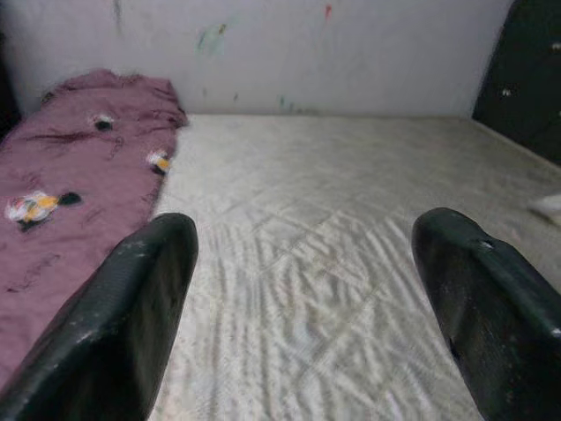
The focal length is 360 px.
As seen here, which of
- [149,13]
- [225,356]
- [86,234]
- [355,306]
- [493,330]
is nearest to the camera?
[493,330]

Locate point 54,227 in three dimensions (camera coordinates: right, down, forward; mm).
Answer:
(-452, 34, 714)

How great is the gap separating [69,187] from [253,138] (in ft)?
1.891

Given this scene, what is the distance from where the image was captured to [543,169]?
113.7 centimetres

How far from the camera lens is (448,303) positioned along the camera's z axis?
0.083 metres

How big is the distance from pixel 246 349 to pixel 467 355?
1.611 ft

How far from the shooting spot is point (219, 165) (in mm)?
1014

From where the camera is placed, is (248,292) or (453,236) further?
(248,292)

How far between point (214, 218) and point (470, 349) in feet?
2.447

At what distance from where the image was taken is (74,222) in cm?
72.7

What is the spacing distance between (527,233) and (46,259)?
101.4 cm

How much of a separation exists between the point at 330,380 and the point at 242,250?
1.005 ft

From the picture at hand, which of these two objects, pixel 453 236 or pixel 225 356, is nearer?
pixel 453 236

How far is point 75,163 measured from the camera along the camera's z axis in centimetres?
91.8

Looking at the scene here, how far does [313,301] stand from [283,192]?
36.0cm

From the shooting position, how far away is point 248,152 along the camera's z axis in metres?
1.101

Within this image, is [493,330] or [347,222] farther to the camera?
[347,222]

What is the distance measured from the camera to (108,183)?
855 mm

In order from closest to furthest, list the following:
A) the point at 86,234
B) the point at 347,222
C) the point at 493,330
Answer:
the point at 493,330, the point at 86,234, the point at 347,222

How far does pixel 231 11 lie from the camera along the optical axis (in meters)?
1.229

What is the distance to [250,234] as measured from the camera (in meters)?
0.758

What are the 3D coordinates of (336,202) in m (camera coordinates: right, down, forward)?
(0.138, -0.019, 0.885)

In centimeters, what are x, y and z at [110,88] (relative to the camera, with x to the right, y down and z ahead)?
(-57.1, -40.9, 119.9)
